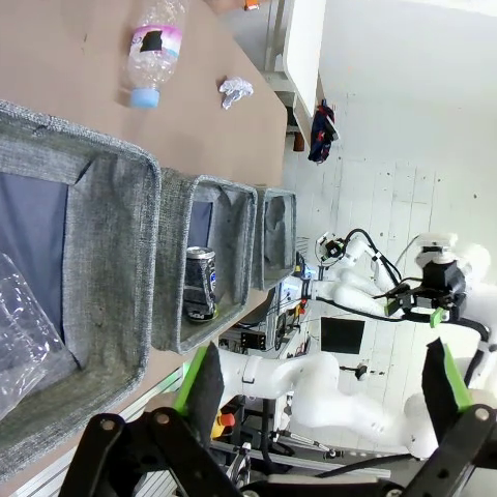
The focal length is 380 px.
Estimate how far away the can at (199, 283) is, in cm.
59.8
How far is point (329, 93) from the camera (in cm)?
379.5
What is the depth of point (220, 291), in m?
0.682
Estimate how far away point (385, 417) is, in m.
0.898
